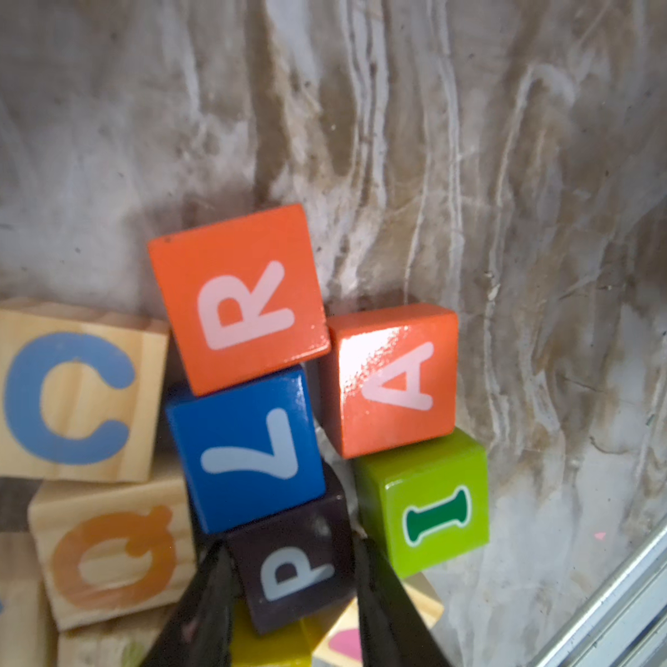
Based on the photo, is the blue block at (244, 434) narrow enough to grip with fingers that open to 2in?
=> yes
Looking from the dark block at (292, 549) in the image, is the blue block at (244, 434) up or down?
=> up
